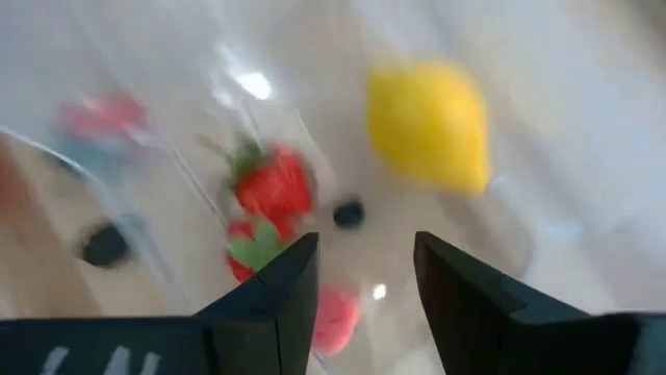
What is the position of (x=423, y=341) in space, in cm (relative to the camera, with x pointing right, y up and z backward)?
(4.0, -7.2, -16.0)

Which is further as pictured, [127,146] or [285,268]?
[127,146]

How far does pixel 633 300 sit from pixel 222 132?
0.21 meters

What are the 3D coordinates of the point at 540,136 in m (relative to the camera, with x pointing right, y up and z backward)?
(0.093, 0.024, -0.154)

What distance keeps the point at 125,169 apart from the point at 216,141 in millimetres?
52

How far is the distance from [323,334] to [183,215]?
9.1 centimetres

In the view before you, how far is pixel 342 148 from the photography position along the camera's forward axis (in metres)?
0.16

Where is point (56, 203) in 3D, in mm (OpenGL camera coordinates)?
(-151, -8, -179)

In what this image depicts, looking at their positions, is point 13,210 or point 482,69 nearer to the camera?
point 482,69

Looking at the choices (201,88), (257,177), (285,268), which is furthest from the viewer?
(201,88)

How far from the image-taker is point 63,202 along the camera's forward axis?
0.584 feet

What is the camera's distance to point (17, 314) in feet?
0.59

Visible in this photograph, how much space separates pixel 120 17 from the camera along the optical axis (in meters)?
0.17

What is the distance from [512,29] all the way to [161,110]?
17.6 cm

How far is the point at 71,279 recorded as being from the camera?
0.18m

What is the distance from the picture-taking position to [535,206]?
0.15 metres

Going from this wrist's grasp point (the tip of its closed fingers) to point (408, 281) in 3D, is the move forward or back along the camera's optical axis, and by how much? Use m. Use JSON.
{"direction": "forward", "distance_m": 0.051}

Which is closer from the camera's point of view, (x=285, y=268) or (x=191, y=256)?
(x=285, y=268)

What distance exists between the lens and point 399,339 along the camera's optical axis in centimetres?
16.1

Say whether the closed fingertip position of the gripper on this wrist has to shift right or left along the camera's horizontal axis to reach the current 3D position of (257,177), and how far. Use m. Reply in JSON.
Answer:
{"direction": "left", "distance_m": 0.046}

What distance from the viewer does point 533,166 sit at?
155 mm

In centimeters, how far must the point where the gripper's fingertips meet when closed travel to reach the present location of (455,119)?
5.4

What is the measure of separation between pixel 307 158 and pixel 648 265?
0.16 meters

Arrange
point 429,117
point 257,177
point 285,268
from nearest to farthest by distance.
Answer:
1. point 285,268
2. point 429,117
3. point 257,177

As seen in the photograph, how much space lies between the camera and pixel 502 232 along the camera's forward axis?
0.16 m

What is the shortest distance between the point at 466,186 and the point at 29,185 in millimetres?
221

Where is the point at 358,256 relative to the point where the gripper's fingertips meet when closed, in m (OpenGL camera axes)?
(-0.001, -0.014, -0.054)
